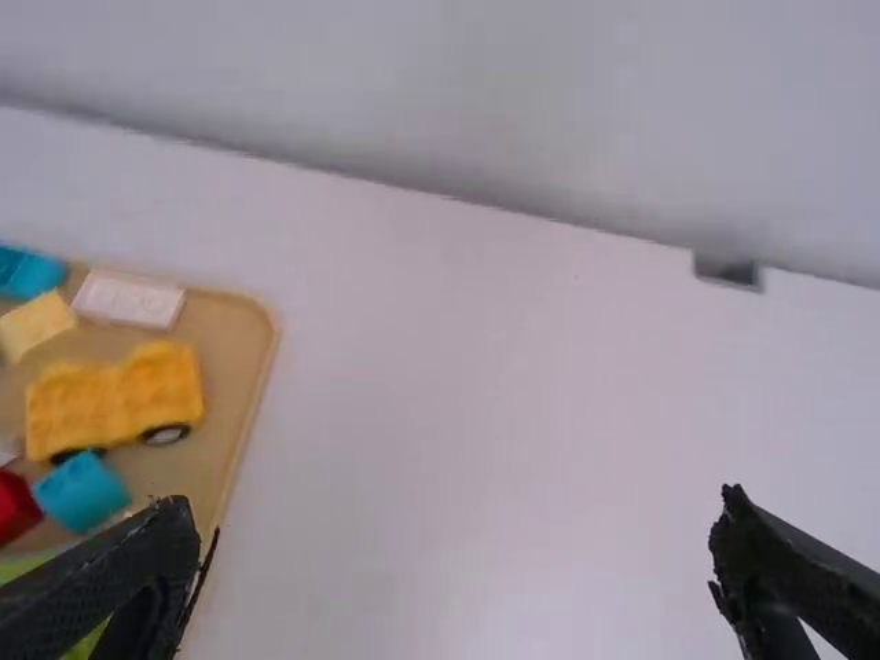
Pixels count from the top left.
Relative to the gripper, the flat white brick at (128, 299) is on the left.
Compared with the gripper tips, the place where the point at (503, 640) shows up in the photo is lower.
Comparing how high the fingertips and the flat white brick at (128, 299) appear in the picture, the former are lower.
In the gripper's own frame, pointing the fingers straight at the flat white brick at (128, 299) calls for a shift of 22.1 cm left and 6.5 cm down.
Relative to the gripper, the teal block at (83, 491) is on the left.
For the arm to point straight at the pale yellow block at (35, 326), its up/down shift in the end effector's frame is 7.0 cm down.
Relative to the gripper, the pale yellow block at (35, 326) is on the left.
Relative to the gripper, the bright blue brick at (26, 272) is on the left.
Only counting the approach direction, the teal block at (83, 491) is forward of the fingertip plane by 15.4 cm.
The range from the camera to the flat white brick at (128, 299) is 36.3 cm.
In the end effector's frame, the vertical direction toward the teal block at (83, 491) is down.
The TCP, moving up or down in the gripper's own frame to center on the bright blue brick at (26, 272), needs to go 4.4 cm down.
